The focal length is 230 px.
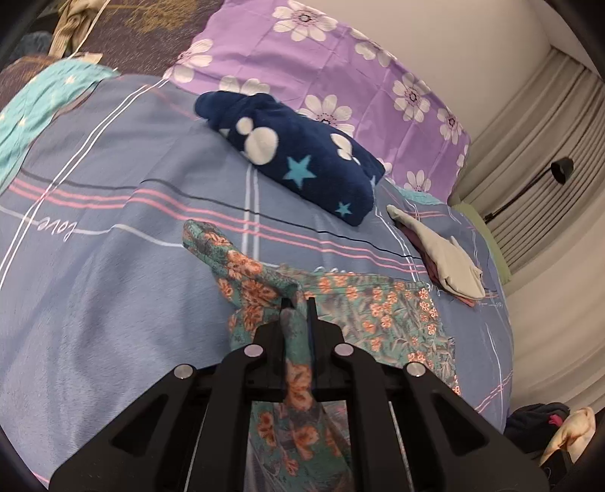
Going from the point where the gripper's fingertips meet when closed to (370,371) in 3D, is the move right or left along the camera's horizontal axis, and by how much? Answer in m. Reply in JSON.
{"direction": "right", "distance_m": 0.023}

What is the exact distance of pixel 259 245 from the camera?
27.0 cm

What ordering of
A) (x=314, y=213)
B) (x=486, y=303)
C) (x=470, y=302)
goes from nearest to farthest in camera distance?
(x=314, y=213) < (x=470, y=302) < (x=486, y=303)

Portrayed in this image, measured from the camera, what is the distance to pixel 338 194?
381 mm

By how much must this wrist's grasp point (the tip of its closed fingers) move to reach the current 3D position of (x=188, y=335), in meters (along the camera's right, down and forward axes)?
(-0.092, 0.039, 0.037)

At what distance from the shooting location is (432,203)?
0.91m

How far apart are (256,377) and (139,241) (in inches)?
7.73

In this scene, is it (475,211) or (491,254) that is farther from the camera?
(475,211)

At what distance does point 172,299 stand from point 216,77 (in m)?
0.77

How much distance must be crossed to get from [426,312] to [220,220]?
0.36 metres

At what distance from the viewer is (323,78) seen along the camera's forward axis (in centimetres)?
73.2

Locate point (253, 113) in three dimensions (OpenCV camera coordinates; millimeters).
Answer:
(-82, -235, 357)

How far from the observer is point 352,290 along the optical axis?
0.29 meters

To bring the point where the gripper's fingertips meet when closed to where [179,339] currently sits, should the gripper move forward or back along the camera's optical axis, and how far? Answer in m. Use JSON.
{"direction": "forward", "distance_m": 0.030}

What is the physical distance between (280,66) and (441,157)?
3.185 feet

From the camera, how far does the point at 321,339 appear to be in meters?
0.09

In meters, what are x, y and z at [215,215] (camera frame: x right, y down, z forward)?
(-0.101, -0.037, 0.264)

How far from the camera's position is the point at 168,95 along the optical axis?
414 mm

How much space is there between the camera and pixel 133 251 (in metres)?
0.18

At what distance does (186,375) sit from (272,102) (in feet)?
1.50

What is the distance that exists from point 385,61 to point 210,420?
1196 millimetres

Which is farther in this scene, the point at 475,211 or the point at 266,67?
the point at 475,211

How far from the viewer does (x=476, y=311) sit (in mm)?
470

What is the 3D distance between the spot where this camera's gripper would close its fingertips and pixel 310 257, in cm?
16.8

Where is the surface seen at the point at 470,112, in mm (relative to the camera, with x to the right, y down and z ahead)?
(1166, -910, 1061)

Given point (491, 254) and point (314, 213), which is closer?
point (314, 213)

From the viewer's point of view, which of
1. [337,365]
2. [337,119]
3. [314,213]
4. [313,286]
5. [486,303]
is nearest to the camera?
[337,365]
